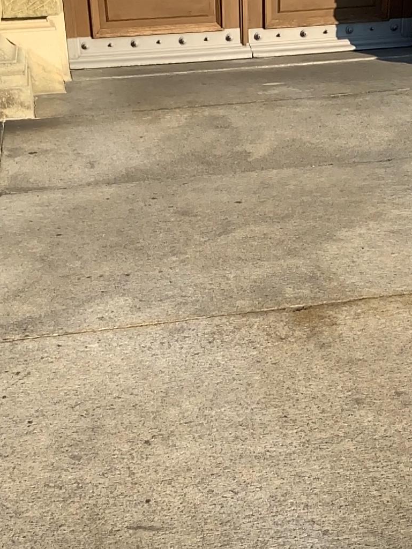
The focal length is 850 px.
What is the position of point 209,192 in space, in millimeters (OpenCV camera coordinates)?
(15, -347, 3585)

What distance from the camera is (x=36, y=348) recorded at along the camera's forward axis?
2409 millimetres

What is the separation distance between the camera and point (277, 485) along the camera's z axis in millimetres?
1814

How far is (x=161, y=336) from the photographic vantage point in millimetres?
2451

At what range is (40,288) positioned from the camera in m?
2.78

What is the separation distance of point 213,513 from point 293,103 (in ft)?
11.5

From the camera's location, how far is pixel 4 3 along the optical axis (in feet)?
16.1

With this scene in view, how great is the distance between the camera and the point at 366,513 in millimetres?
1718

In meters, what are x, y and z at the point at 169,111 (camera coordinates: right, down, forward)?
(-0.21, -0.92, 4.81)

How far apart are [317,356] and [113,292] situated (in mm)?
752

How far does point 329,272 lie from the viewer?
2.81m

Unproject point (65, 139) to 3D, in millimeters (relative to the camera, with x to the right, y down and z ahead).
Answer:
(-723, -690, 4385)

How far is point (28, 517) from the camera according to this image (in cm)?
175

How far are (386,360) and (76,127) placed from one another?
277cm

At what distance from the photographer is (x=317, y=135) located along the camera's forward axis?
168 inches
